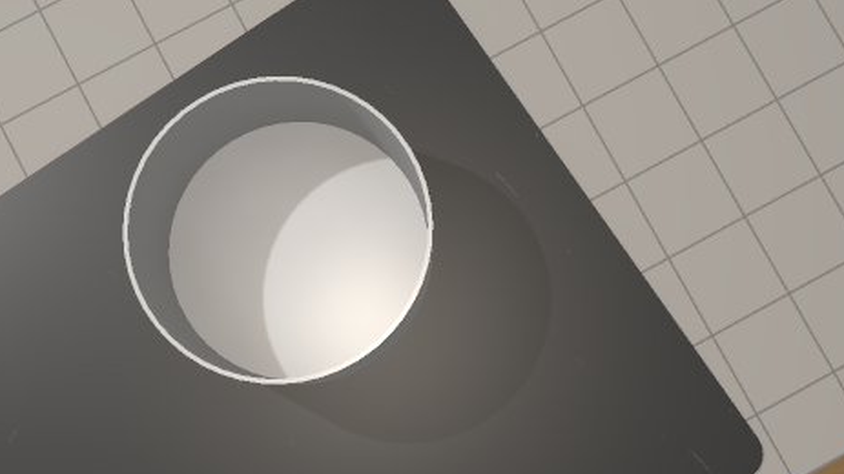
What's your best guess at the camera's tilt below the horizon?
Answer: 84°.
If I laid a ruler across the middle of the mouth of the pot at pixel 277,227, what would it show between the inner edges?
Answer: 5.9 inches.
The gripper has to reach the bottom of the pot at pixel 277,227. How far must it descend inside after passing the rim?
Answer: 4.2 inches.
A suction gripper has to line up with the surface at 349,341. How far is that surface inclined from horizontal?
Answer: 0°.
